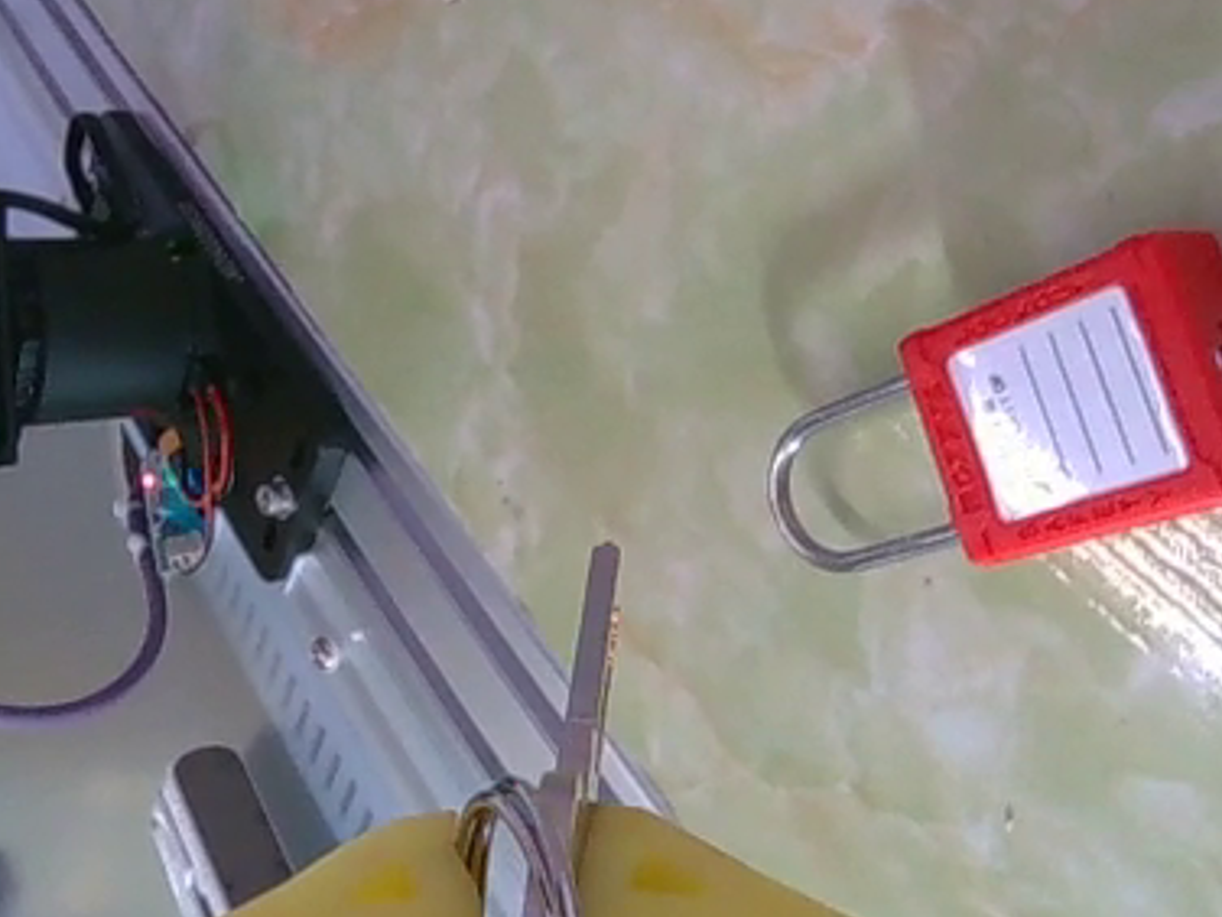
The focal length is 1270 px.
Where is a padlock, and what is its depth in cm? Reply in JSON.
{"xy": [1096, 404], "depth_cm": 18.1}
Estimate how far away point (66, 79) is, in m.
0.543
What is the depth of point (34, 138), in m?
0.580
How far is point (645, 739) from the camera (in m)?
0.290
